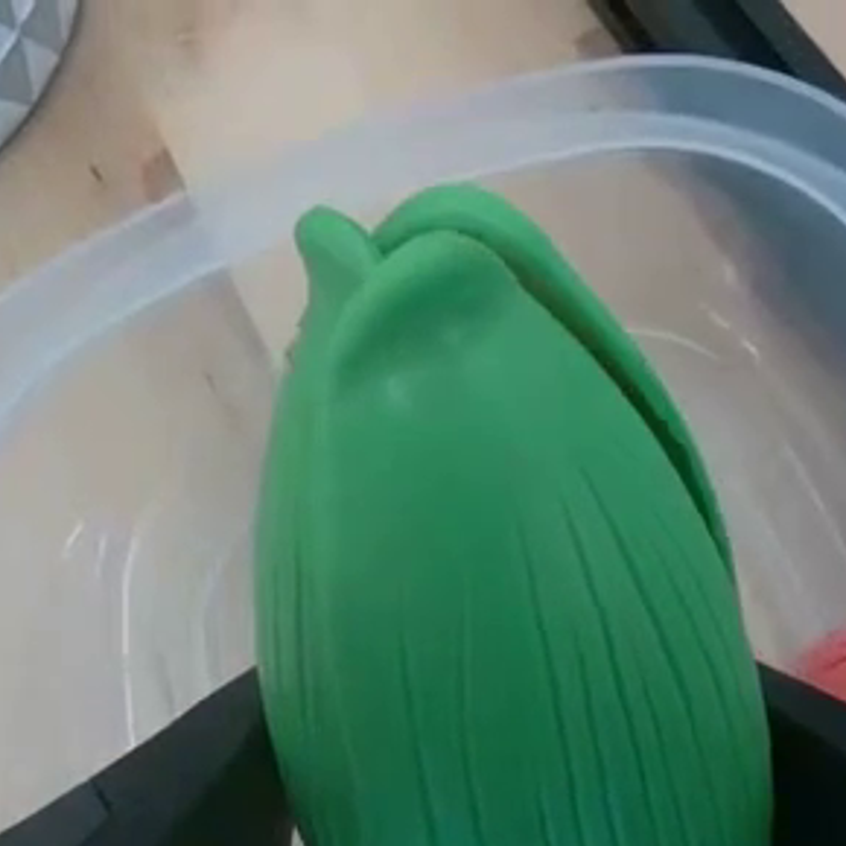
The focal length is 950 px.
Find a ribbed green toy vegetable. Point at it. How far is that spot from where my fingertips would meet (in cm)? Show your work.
Where the fingertips would meet: at (506, 695), depth ≈ 10.9 cm
Ribbed green toy vegetable: at (517, 724), depth ≈ 7.3 cm
Forward = object depth - fingertip depth = 7.3 - 10.9 = -3.6 cm
Right of the fingertips ≈ -0.3 cm
Down from the fingertips ≈ -0.4 cm
Distance = √(forward² + right² + down²) = √((-3.6)² + (-0.3)² + (-0.4)²) = 3.6 cm
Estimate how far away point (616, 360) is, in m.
0.080
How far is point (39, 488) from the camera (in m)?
0.196
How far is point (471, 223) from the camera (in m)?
0.077
